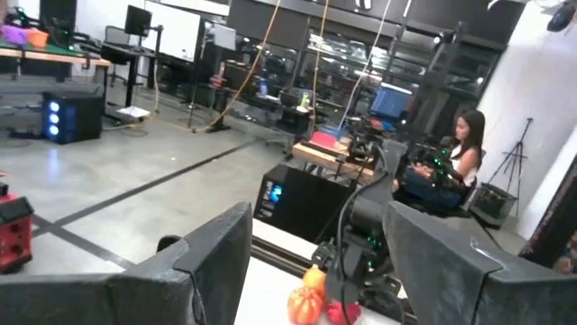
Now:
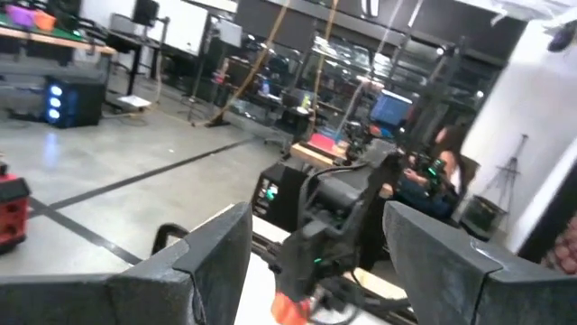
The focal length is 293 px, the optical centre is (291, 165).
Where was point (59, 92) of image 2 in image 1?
[56, 108]
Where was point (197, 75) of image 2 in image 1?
[195, 81]
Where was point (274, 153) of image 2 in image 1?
[276, 154]
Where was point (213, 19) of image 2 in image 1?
[206, 24]
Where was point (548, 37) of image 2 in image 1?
[547, 17]
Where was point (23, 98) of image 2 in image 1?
[23, 117]
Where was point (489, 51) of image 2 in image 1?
[488, 36]
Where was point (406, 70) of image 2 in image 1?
[403, 61]
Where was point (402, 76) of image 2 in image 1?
[400, 67]
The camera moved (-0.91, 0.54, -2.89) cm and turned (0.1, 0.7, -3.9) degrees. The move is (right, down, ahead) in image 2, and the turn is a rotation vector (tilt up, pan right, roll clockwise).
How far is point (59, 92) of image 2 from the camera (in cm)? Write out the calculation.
Same point in image 1: (56, 108)
Lens distortion: small
Without the rotation = (56, 108) rotated by (-0.1, -0.7, 3.9) degrees = (55, 92)
Shift in x = 55 - 59 = -4 px, too small to triangulate
Depth by eye: about 285.2 cm
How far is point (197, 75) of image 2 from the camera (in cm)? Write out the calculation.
Same point in image 1: (195, 81)
Lens distortion: small
Without the rotation = (195, 81) rotated by (-0.1, -0.7, 3.9) degrees = (197, 75)
Shift in x = 197 - 197 = 0 px, too small to triangulate
Depth by eye: about 495.2 cm
